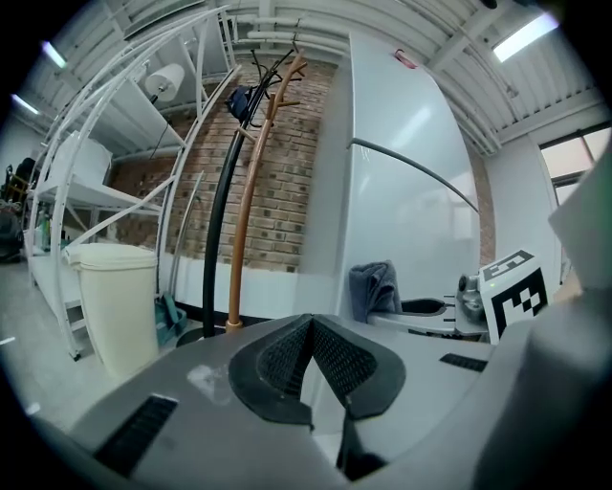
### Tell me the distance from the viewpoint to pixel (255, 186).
783 millimetres.

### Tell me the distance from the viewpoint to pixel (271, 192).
798 millimetres.

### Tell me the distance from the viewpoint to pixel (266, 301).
766 millimetres.

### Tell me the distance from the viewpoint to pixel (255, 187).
783 millimetres.

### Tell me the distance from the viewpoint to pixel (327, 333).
89 millimetres.

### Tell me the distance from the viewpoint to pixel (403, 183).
229 millimetres.

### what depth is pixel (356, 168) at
214 millimetres.

